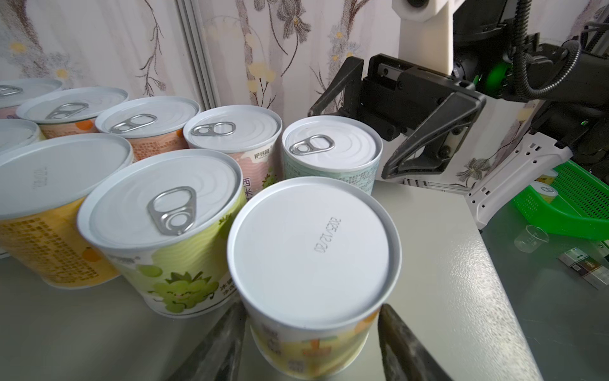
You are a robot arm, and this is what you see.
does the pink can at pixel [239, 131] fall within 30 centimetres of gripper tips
Yes.
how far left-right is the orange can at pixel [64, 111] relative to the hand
20.1 centimetres to the left, more or less.
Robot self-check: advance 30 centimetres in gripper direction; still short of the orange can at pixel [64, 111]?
No.
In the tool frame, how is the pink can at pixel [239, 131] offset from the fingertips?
It's 5.3 centimetres to the left, 5.0 centimetres up and 10.5 centimetres forward in the gripper's frame.
